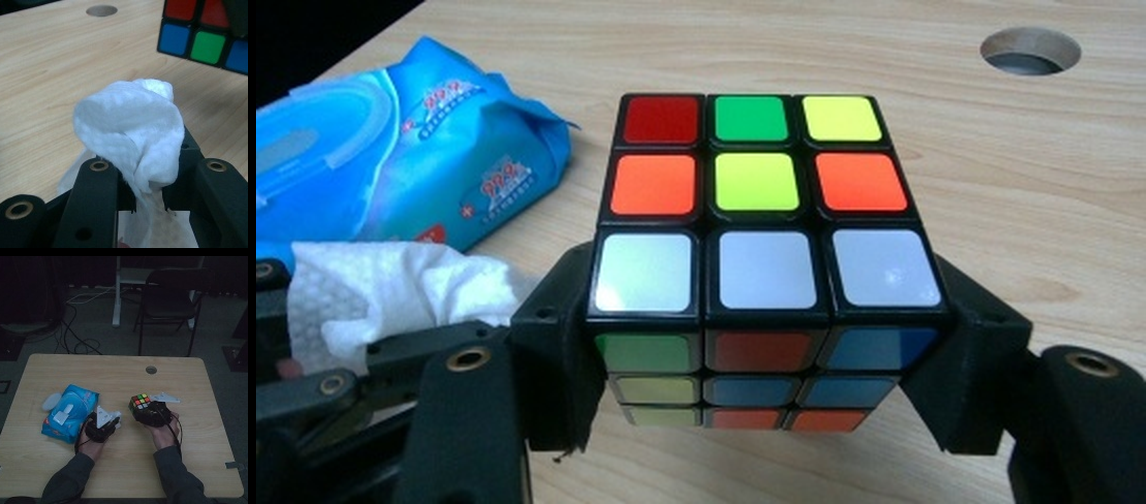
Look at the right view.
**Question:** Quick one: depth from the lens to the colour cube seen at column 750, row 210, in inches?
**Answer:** Its depth is about 3.2 inches.

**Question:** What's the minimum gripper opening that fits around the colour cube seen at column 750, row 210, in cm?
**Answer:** Around 5.6 centimeters, I'd say.

